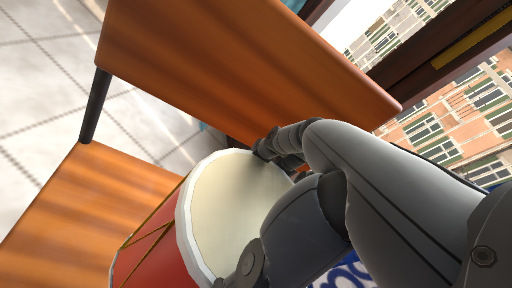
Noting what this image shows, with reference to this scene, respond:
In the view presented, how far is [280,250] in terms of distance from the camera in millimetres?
89

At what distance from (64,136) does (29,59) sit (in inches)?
13.59

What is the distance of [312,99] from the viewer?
0.32 metres

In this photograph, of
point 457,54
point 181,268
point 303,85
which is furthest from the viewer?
point 457,54

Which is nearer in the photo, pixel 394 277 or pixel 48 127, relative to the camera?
pixel 394 277

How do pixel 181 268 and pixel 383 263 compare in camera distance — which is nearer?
pixel 383 263

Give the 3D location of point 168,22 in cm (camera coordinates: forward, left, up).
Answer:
(25.6, 9.0, 12.5)

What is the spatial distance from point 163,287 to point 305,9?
1.06 metres

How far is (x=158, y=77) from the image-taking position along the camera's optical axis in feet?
1.00

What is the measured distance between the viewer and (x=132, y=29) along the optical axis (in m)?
0.26

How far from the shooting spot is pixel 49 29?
1.03 metres

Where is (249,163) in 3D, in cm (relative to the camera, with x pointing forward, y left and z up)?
(19.0, 0.5, -1.5)

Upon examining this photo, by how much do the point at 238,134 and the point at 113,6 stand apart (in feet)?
0.69

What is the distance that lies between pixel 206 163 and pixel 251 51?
6.29 inches

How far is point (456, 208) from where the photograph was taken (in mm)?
56

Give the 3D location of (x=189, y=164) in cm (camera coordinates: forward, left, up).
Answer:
(108.7, 29.1, -9.0)

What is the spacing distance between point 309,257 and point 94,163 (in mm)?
452

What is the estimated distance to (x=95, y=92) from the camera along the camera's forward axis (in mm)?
345

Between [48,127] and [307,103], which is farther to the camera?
[48,127]

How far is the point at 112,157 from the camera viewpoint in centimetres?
44.9

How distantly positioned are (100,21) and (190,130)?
2.302 ft

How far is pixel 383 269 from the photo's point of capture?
6.1cm

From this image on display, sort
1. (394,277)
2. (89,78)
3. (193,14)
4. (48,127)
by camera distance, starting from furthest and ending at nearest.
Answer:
(89,78)
(48,127)
(193,14)
(394,277)
